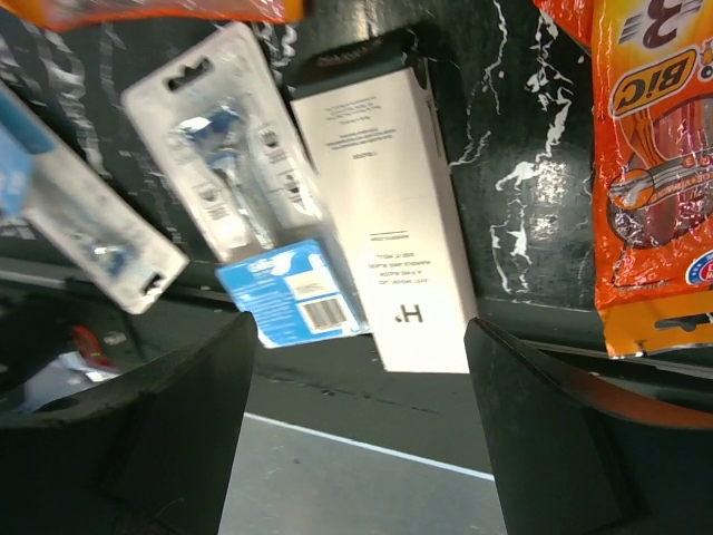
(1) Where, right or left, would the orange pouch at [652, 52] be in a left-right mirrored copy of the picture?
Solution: Left
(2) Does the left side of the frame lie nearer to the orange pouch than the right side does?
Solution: No
